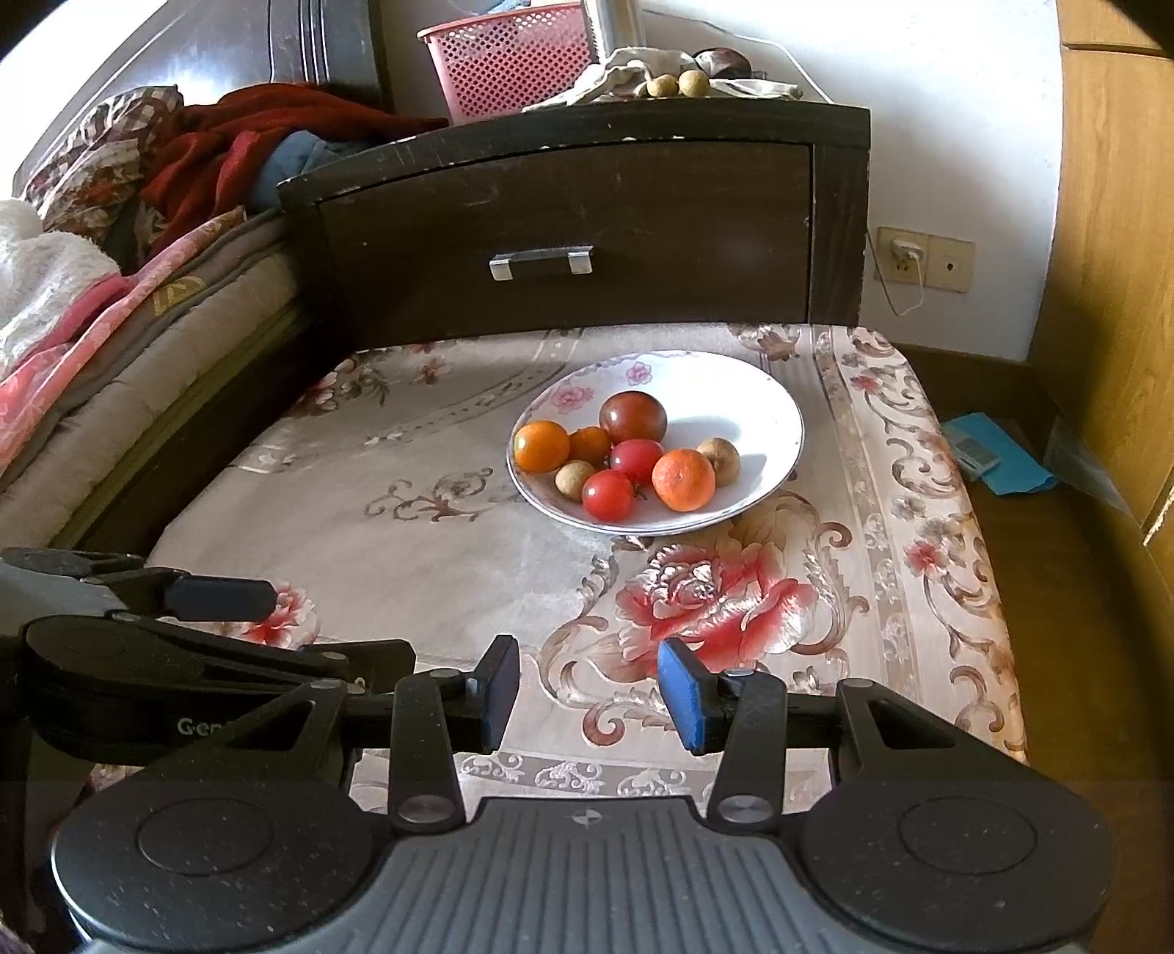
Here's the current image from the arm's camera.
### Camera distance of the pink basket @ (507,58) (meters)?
Roughly 0.464 m.

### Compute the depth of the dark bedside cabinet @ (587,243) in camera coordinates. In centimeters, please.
Roughly 42.3 cm.

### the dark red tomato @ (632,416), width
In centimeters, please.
Roughly 4.2 cm.

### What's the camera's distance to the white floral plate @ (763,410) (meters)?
Roughly 0.341 m.

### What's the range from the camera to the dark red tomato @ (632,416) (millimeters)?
Roughly 328 mm.

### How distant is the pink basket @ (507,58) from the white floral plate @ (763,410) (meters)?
Roughly 0.528 m.

